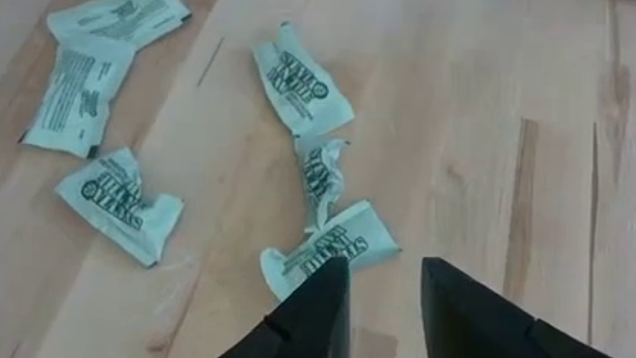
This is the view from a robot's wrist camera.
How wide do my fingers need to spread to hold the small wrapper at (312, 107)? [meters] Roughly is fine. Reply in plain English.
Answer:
The small wrapper at (312, 107) has a width of 0.03m.
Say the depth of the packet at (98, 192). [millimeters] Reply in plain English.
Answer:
The distance from the camera to the packet at (98, 192) is 202mm.
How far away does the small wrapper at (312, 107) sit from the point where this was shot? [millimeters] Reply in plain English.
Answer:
The range from the camera to the small wrapper at (312, 107) is 246mm.
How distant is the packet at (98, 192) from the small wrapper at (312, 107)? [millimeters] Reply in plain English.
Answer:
The 3D distance between the small wrapper at (312, 107) and the packet at (98, 192) comes to 104mm.
